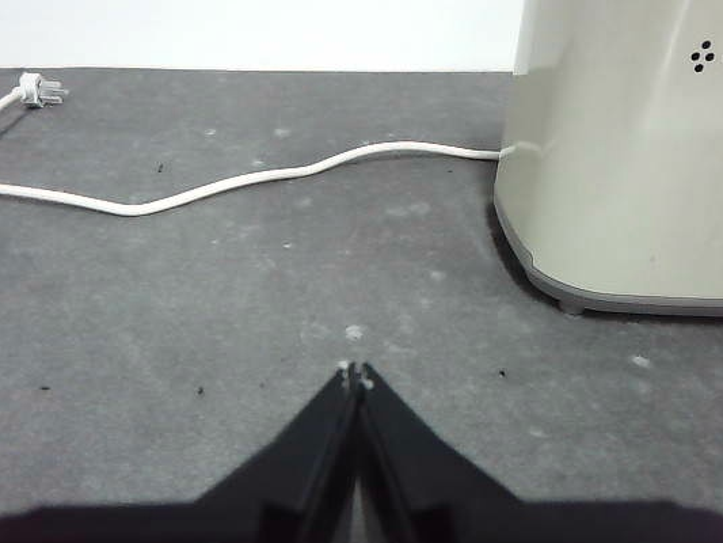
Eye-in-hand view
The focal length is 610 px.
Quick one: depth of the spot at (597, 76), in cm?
I'd say 27 cm.
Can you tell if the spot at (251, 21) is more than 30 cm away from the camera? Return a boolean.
True
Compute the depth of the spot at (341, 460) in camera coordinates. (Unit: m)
It's 0.11 m away.
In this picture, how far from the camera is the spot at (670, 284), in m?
The spot at (670, 284) sits about 0.32 m away.
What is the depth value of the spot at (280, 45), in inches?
It's about 28 in away.
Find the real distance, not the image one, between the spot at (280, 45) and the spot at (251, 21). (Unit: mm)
Just about 41 mm.
